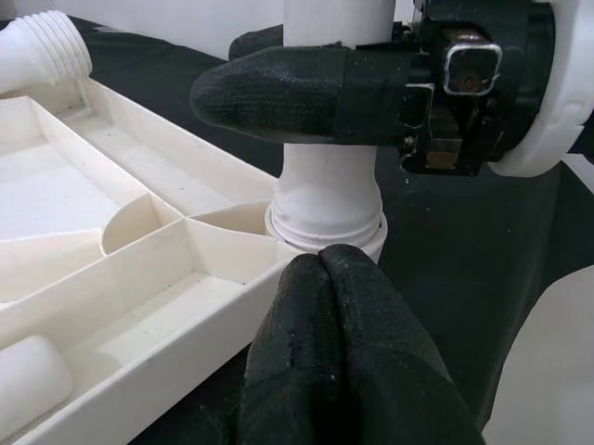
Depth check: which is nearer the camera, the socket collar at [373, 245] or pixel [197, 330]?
Looks like pixel [197, 330].
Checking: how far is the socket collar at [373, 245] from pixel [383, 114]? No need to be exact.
Best guess: 6cm.
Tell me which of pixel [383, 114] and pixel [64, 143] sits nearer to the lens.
Pixel [383, 114] is closest.
